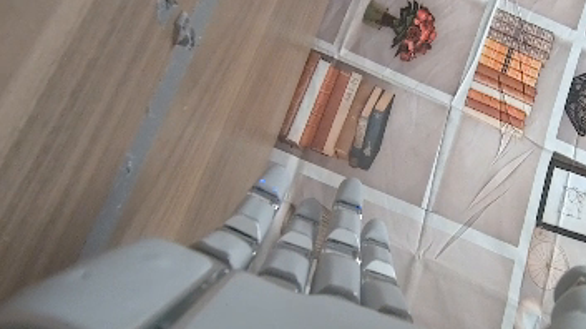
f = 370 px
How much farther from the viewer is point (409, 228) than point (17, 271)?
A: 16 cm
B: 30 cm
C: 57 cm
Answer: B
